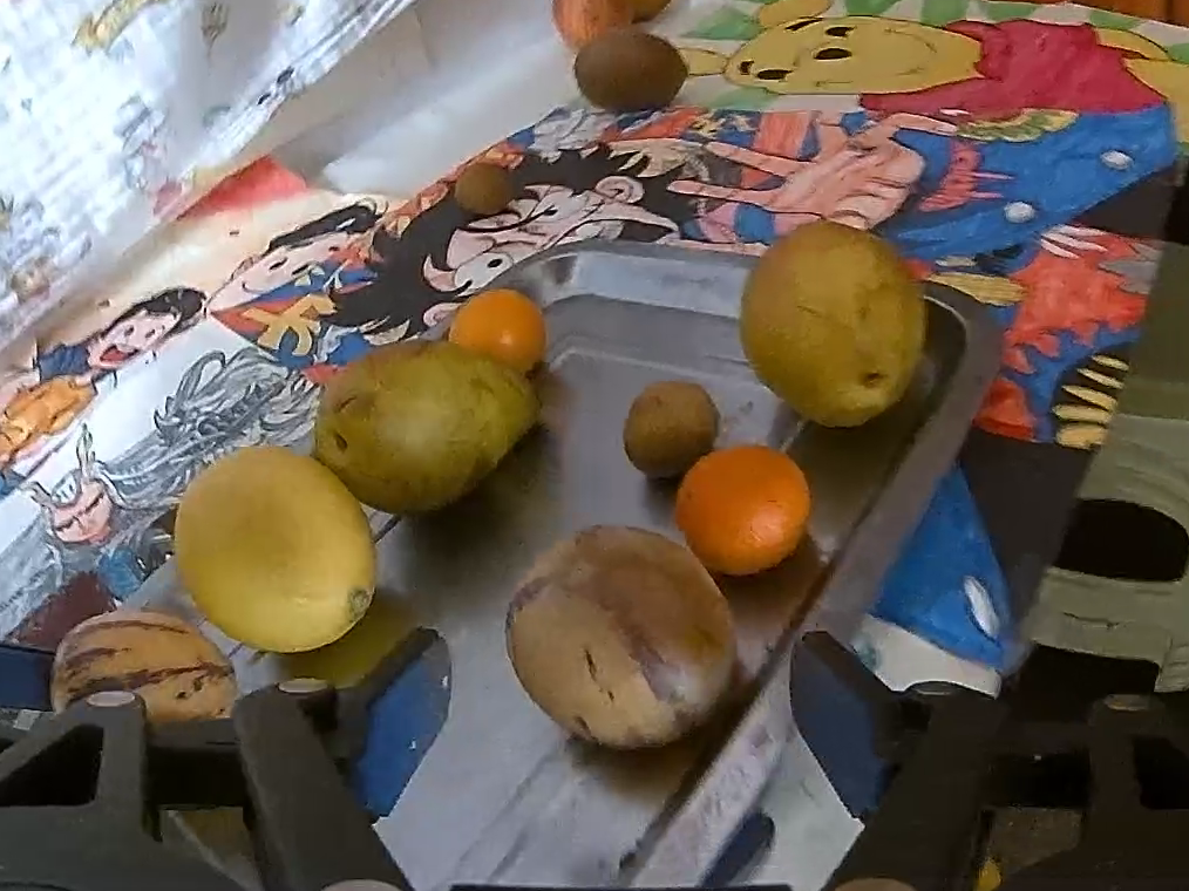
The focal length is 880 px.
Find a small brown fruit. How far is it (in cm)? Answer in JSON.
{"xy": [672, 429], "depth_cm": 24.3}
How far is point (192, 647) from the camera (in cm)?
19.8
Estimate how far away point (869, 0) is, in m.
0.556
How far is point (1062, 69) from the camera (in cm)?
42.1
